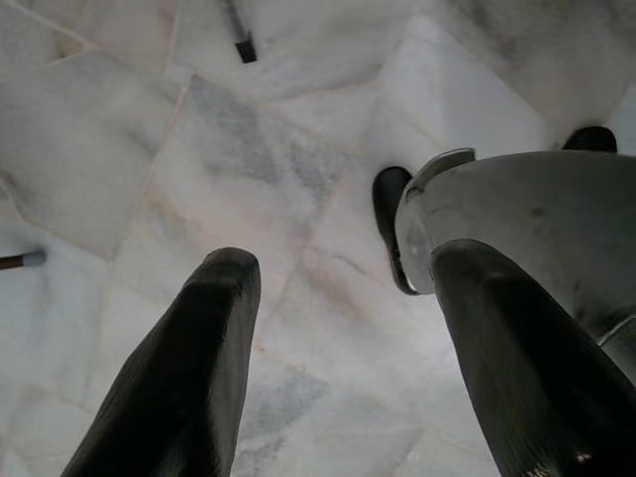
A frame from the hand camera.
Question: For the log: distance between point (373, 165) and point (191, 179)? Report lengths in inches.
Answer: 11.1 inches.

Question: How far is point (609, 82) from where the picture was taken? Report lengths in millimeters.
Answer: 553 millimeters.

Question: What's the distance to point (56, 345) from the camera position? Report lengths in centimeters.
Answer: 71.2 centimeters.

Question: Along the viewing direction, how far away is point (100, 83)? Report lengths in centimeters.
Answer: 61.3 centimeters.

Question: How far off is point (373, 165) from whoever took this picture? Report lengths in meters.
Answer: 0.603 meters.

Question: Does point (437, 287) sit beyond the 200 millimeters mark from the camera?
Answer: No.

